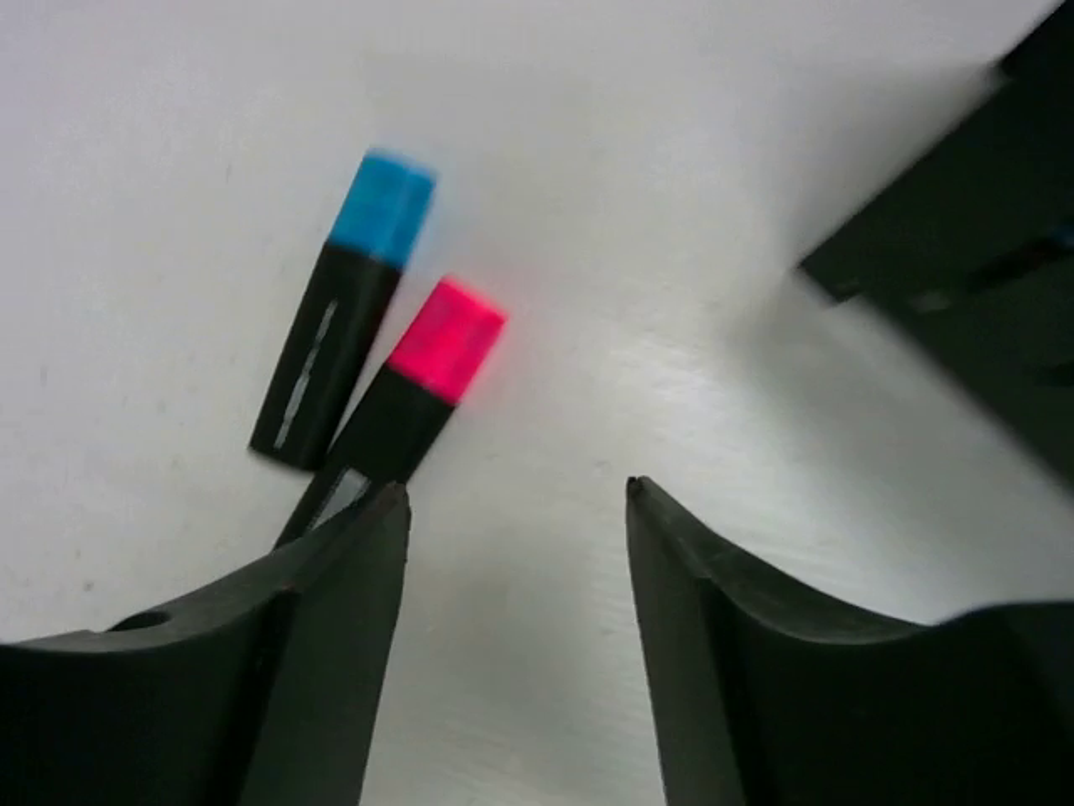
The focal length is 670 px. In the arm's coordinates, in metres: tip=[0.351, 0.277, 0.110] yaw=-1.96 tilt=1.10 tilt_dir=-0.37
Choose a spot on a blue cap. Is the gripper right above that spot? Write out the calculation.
Blue cap: at (378, 222)
Where the gripper would land: (535, 512)
Error right in the image ≈ -0.047 m
Error up in the image ≈ 0.091 m
Image right, in the arm's axes = (cos(yaw), sin(yaw)) = (cos(-1.96), sin(-1.96)) = (-0.379, -0.925)
Image up, in the arm's axes = (-sin(yaw), cos(yaw)) = (0.925, -0.379)
Move = error right · image right + error up · image up = -0.047 · (-0.379, -0.925) + 0.091 · (0.925, -0.379) = (0.102, 0.009) m
Target = tip + move = (0.351, 0.277) + (0.102, 0.009) = (0.453, 0.286) m
Distance to move = √(0.102² + 0.009²) = 0.102 m
Lined up (within 0.02 m)? 0.102 ≥ 0.02, so no
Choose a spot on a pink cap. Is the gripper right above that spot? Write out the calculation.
Pink cap: at (442, 351)
Where the gripper would land: (535, 512)
Error right in the image ≈ -0.026 m
Error up in the image ≈ 0.049 m
Image right, in the arm's axes = (cos(yaw), sin(yaw)) = (cos(-1.96), sin(-1.96)) = (-0.379, -0.925)
Image up, in the arm's axes = (-sin(yaw), cos(yaw)) = (0.925, -0.379)
Move = error right · image right + error up · image up = -0.026 · (-0.379, -0.925) + 0.049 · (0.925, -0.379) = (0.055, 0.005) m
Target = tip + move = (0.351, 0.277) + (0.055, 0.005) = (0.406, 0.282) m
Distance to move = √(0.055² + 0.005²) = 0.055 m
Lined up (within 0.02 m)? 0.055 ≥ 0.02, so no
